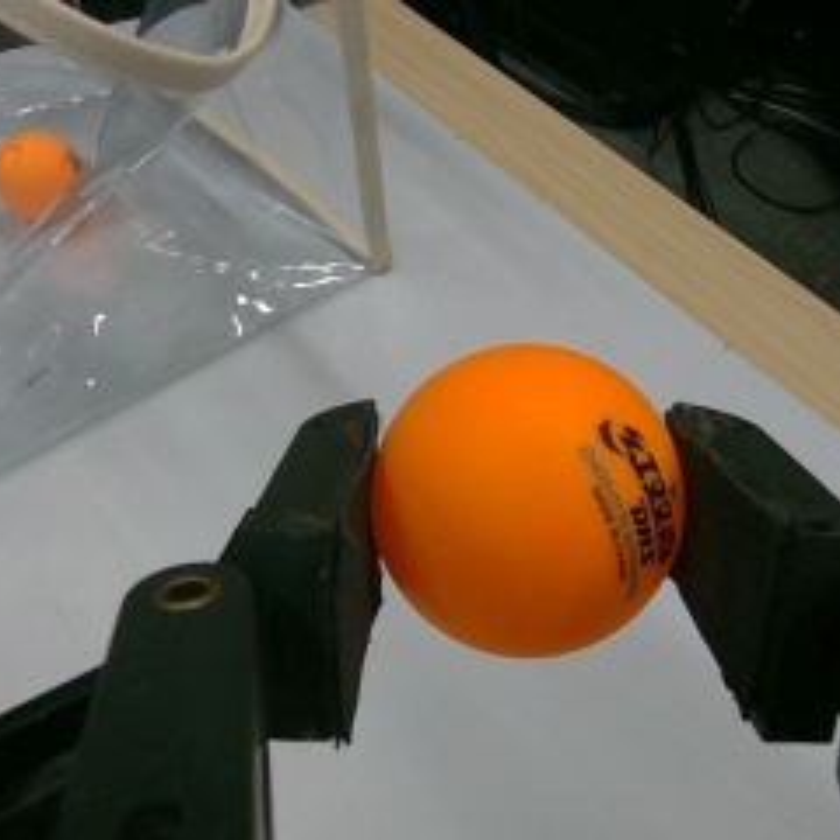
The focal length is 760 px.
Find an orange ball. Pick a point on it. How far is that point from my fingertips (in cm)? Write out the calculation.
Where the fingertips would meet: pixel (521, 463), depth: about 11.2 cm
Orange ball: pixel (36, 162), depth: about 33.5 cm
Forward = object depth - fingertip depth = 33.5 - 11.2 = 22.3 cm
Right of the fingertips: about -19.7 cm
Down from the fingertips: about -12.0 cm
Straight-line distance = sqrt(forward^2 + right^2 + down^2) = sqrt(22.3^2 + (-19.7)^2 + (-12.0)^2) = 32.1 cm
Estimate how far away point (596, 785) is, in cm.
24.3
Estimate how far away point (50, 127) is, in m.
0.404
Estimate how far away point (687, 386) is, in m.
0.349
